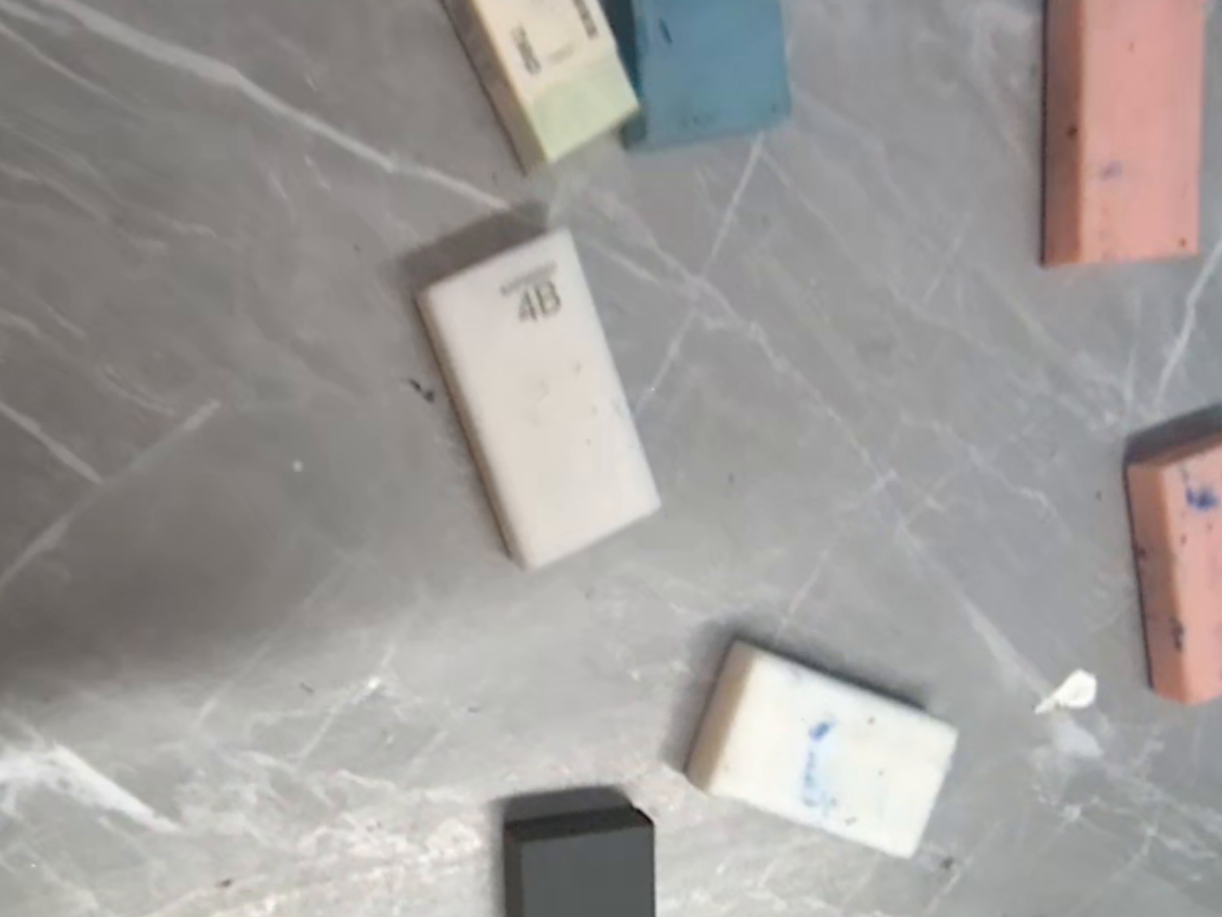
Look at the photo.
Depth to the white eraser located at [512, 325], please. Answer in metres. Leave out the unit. 0.165
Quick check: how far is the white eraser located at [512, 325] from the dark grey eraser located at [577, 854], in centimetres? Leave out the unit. 8.1
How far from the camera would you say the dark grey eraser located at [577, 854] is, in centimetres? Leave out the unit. 18.2
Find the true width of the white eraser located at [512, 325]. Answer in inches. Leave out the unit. 1.0
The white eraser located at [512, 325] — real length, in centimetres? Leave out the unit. 4.3
